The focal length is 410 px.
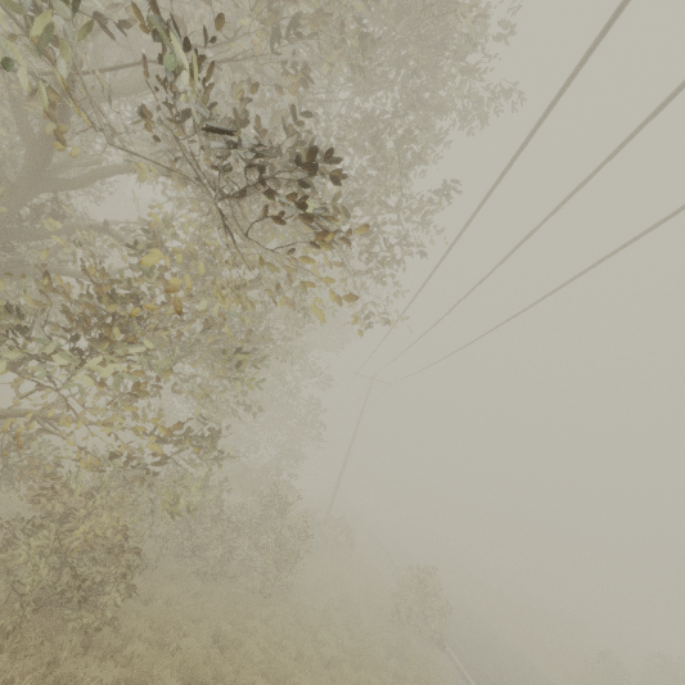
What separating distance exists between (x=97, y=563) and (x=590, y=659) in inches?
1144

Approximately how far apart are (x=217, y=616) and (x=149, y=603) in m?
1.86

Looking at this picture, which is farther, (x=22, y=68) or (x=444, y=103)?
(x=444, y=103)

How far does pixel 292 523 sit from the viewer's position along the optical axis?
14.8m

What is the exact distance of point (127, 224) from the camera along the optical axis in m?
9.17

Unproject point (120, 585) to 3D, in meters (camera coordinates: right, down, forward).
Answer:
(-4.49, 4.93, 8.23)

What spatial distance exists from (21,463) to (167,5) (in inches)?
388

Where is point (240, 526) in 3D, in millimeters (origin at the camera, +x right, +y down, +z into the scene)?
(-3523, 6426, 14156)

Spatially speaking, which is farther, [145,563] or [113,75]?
[145,563]

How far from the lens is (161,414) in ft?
18.5

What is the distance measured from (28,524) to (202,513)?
6.47 m

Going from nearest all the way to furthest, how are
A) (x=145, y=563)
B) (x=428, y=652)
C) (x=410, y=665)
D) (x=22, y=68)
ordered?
(x=22, y=68)
(x=145, y=563)
(x=410, y=665)
(x=428, y=652)

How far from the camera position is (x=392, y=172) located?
6639mm

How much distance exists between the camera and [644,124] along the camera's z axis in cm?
558

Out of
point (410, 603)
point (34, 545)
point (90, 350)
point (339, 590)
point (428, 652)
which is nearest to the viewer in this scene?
point (90, 350)

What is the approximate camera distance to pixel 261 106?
759cm

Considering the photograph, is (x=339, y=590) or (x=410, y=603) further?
(x=339, y=590)

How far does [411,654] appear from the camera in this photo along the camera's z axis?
13.6 metres

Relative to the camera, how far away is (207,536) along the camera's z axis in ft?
46.0

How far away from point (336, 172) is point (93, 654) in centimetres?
987
